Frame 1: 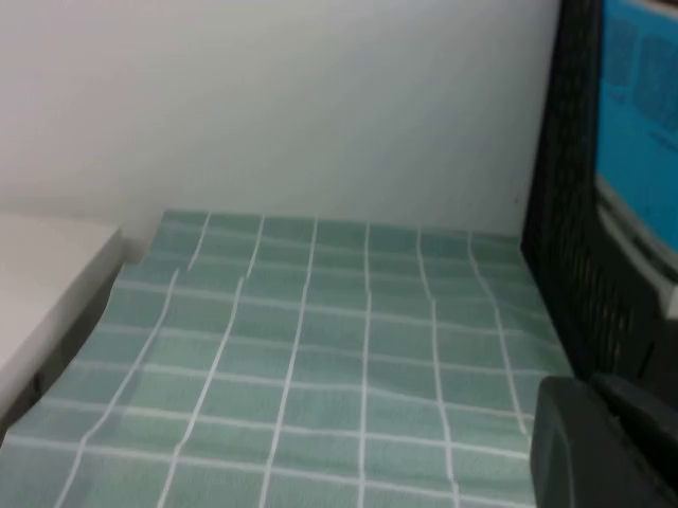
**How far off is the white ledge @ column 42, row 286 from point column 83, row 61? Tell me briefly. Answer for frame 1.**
About 20.5 centimeters, straight-line.

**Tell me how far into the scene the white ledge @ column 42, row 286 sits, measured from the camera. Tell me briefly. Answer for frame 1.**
50.6 centimeters.

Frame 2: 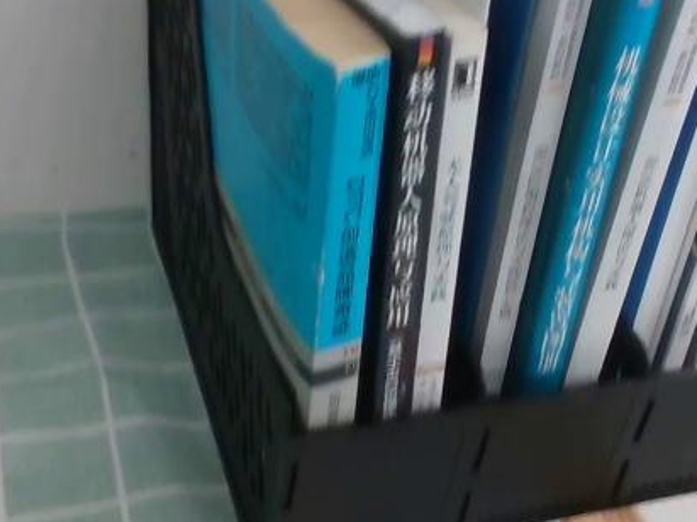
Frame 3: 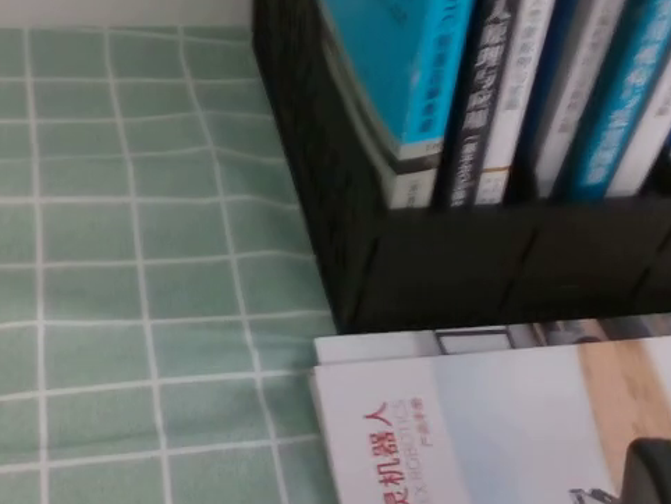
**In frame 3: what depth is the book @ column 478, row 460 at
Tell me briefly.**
The depth is 40.4 centimeters.

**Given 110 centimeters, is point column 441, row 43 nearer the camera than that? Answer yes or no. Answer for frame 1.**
yes

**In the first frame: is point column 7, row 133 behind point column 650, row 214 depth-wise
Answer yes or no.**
yes

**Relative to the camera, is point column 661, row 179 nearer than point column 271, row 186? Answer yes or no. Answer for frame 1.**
yes

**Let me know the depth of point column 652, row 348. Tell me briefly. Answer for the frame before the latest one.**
Estimated at 46.7 centimeters.

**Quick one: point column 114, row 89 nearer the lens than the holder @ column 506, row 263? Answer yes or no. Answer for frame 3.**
no

